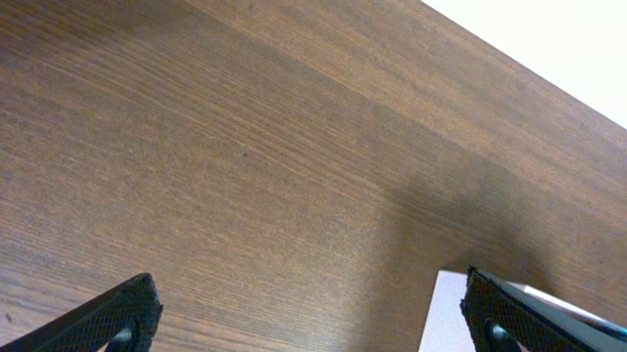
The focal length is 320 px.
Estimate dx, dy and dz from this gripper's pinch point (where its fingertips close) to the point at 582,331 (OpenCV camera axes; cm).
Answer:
(5.2, -0.4, -3.5)

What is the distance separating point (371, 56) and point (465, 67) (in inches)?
5.00

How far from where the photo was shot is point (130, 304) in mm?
81

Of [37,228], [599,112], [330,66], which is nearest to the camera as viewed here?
[37,228]

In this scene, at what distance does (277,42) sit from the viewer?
310mm

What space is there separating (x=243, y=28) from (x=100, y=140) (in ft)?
0.525

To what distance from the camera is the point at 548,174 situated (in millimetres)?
391

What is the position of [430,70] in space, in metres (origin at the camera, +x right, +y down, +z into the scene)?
(0.133, -0.121, 0.362)

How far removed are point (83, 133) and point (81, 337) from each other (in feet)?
0.768

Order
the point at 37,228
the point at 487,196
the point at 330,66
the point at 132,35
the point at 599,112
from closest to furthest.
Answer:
the point at 37,228
the point at 132,35
the point at 330,66
the point at 487,196
the point at 599,112

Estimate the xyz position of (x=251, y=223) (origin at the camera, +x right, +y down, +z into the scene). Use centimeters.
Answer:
(-5.4, 4.0, 27.3)

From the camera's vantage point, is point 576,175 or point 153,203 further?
point 576,175

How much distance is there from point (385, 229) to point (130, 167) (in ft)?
0.757

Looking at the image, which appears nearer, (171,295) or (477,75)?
(171,295)

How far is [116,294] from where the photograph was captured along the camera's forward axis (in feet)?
0.253

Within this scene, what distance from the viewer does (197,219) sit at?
0.854 feet

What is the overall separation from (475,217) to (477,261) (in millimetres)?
47

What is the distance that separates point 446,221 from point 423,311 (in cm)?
9.4

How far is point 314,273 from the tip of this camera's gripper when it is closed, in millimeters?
193

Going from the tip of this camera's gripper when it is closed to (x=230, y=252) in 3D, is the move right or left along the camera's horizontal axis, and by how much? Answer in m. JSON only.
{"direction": "left", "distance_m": 0.069}

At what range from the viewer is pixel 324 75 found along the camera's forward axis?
31.9 centimetres

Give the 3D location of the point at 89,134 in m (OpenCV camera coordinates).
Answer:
(-0.176, -0.033, 0.247)

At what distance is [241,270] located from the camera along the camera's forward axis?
26.4cm

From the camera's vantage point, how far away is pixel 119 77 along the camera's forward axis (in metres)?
0.261

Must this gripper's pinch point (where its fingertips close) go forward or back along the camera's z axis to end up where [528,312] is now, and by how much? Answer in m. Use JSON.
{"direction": "back", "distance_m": 0.026}

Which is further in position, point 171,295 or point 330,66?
point 330,66

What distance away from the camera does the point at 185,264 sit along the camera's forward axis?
252 millimetres
